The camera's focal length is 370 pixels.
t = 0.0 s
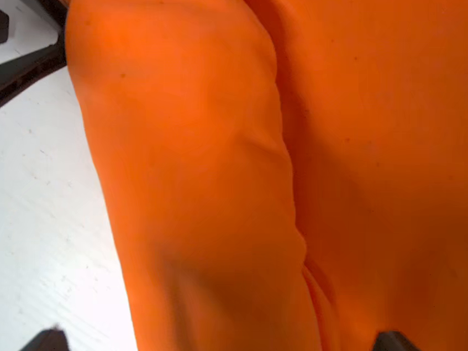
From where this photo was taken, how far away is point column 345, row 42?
16.9 cm
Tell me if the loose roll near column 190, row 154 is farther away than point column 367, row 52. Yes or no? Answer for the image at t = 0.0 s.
no
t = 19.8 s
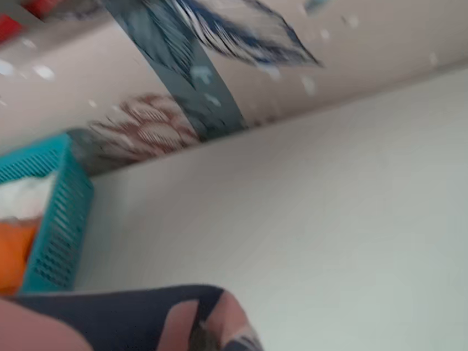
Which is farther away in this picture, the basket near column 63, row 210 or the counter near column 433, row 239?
the basket
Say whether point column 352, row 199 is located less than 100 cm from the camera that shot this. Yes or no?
yes
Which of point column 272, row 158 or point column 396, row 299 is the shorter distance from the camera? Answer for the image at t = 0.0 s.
point column 272, row 158
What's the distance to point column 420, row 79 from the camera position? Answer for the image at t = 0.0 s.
16.9 cm
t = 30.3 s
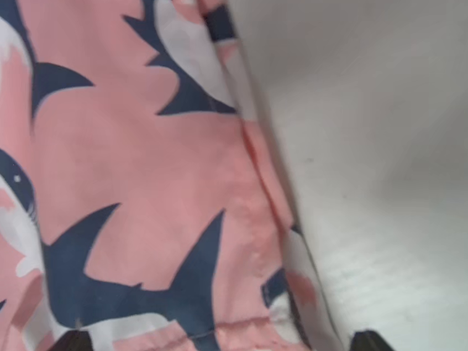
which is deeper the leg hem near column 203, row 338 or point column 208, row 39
the leg hem near column 203, row 338
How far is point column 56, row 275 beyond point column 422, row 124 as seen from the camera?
5.8 cm
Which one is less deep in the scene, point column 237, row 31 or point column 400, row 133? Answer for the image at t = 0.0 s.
point column 237, row 31
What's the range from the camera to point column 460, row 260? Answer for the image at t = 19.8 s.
38.4 cm
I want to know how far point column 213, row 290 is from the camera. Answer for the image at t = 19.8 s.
11.0 cm
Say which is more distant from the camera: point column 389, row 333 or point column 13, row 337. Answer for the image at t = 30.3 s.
point column 13, row 337
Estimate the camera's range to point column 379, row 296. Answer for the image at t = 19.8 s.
39.9 cm
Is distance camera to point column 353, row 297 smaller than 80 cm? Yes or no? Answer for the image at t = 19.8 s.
yes
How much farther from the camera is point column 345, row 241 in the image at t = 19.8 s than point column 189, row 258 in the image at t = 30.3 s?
27.7 cm
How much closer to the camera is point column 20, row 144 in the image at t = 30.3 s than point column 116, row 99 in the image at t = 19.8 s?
41.4 cm
